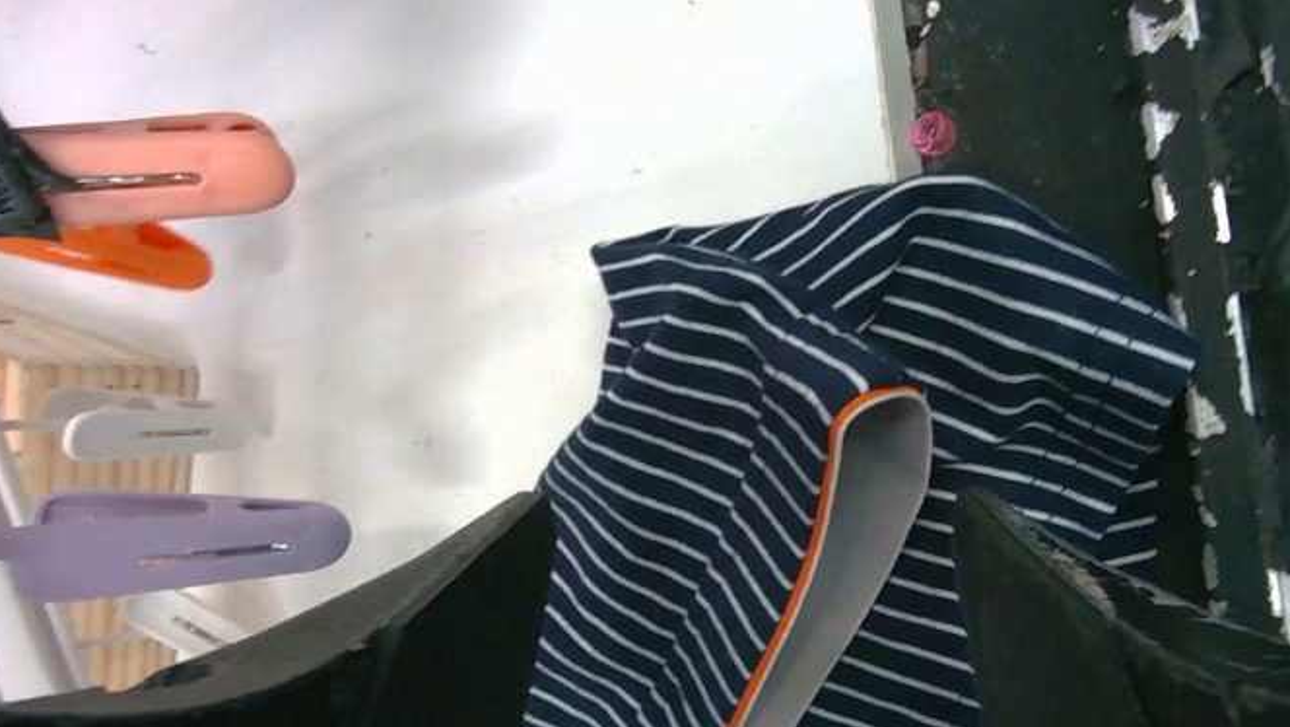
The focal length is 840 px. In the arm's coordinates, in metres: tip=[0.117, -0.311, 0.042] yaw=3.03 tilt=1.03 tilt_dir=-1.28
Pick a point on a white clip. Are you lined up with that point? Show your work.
White clip: at (117, 424)
Going straight down, the gripper lands at: (773, 504)
Error right in the picture: about -0.196 m
Error up in the picture: about 0.015 m
Picture right, in the arm's axes = (cos(yaw), sin(yaw)) = (cos(3.03), sin(3.03)) = (-0.994, 0.111)
Picture up, in the arm's axes = (-sin(yaw), cos(yaw)) = (-0.111, -0.994)
Move = error right * picture right + error up * picture up = -0.196 * (-0.994, 0.111) + 0.015 * (-0.111, -0.994) = (0.193, -0.037) m
New position = tip + move = (0.117, -0.311) + (0.193, -0.037) = (0.310, -0.348) m
Length of the move = sqrt(0.193^2 + (-0.037)^2) = 0.197 m
Lined up (within 0.02 m)? 0.197 >= 0.02, so no
